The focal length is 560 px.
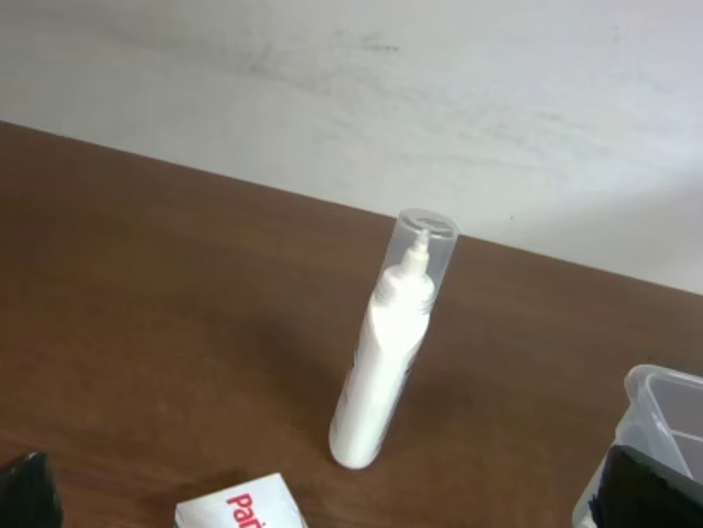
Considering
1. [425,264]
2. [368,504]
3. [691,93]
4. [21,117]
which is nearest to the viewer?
[425,264]

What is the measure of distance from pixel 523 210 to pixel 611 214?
9.3 cm

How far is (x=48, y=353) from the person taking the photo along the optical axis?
0.330 m

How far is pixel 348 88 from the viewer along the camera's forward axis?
582mm

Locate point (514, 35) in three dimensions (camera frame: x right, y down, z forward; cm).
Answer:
(15.6, -21.8, 54.3)

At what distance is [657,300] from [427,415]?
37.6 centimetres

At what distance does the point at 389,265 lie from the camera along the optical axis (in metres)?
0.269

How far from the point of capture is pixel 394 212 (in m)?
0.638

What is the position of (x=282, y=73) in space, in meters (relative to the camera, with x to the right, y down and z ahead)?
(-0.072, -0.197, 0.581)

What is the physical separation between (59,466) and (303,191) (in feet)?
1.387

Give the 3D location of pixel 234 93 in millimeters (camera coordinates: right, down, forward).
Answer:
(-125, -180, 595)

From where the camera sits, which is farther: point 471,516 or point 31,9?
point 31,9

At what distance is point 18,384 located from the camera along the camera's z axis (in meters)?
0.303

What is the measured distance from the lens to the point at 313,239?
543mm

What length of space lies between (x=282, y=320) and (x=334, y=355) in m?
0.050

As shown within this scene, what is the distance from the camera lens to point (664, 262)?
0.633m

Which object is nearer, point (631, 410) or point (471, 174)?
point (631, 410)

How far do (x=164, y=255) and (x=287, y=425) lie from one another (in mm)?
206

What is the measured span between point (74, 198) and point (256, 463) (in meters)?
0.340

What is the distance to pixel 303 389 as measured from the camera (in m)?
0.355

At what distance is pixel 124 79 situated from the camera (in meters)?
0.599

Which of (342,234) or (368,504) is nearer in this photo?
(368,504)

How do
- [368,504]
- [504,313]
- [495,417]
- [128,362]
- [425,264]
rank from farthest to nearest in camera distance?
[504,313] > [495,417] > [128,362] > [368,504] > [425,264]
